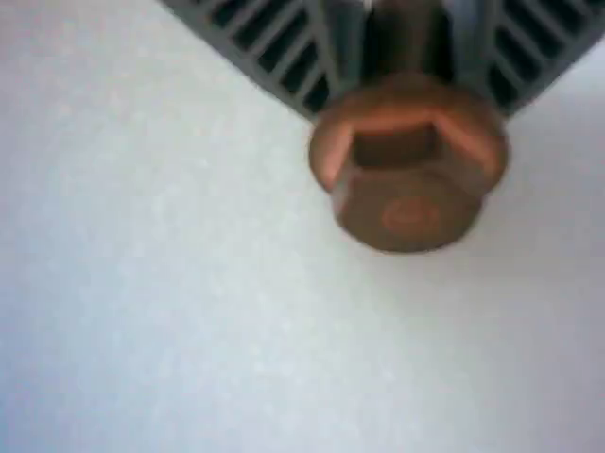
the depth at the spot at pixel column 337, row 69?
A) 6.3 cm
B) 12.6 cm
A) 6.3 cm
